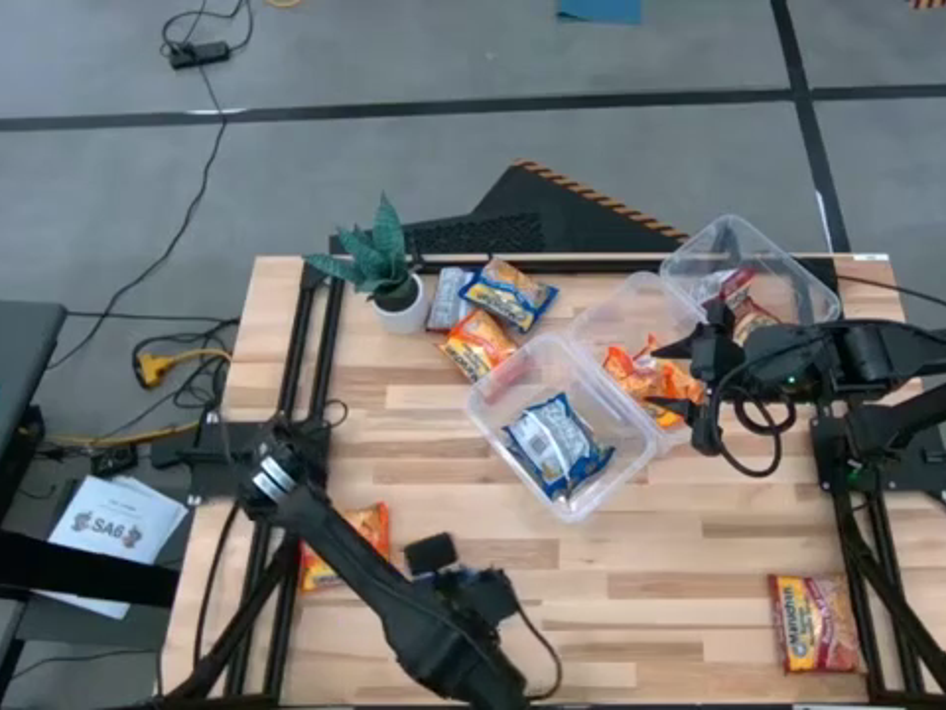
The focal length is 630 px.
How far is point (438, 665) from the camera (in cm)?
57.8
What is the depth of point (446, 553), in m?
0.76
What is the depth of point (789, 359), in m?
0.61
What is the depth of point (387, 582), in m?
0.60
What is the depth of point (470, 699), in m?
0.64
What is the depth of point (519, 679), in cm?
65.3
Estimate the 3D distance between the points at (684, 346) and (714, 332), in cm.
4.2
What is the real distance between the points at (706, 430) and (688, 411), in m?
0.03
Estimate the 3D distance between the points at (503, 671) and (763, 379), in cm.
41.5
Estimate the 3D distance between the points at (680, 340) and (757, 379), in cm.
11.7
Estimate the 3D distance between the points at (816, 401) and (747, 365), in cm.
8.2
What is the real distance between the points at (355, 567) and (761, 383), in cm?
46.3
